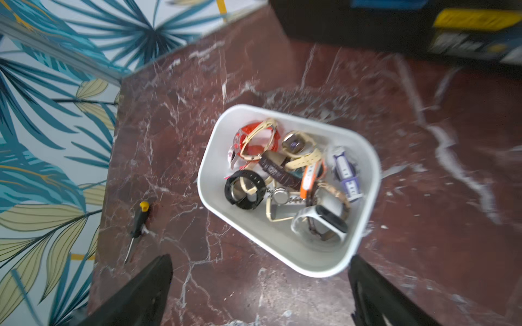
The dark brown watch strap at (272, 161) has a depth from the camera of 26.9 cm.
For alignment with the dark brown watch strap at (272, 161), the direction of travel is right.
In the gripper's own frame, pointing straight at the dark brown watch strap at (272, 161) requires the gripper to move down.
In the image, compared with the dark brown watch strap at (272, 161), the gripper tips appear lower.
